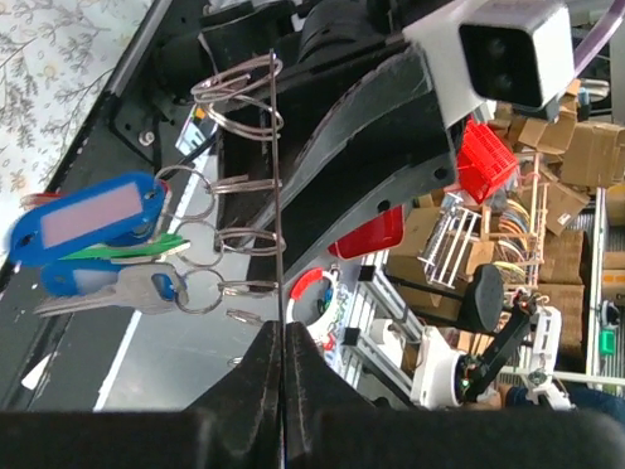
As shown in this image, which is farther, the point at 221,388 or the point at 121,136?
the point at 121,136

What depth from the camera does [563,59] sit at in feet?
0.80

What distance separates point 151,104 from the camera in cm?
51.4

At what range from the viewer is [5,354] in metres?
0.40

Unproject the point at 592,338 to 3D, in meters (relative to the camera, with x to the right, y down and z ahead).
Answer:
(1.903, 0.709, 3.700)

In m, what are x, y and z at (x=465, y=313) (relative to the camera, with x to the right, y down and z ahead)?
(0.668, 0.346, 2.382)

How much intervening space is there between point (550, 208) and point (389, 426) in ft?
14.38

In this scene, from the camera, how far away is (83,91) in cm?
46.5

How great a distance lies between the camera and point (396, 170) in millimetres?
267

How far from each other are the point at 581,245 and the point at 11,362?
4263mm

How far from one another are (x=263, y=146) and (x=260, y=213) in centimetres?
4.3

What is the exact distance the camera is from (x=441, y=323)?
2.69 meters

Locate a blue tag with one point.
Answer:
(88,216)

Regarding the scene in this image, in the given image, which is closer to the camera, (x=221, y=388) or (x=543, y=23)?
(x=221, y=388)

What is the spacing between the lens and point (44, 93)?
433 mm

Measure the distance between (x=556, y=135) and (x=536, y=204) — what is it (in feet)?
1.61

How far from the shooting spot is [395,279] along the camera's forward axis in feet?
9.48

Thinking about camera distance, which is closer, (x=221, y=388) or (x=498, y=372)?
(x=221, y=388)
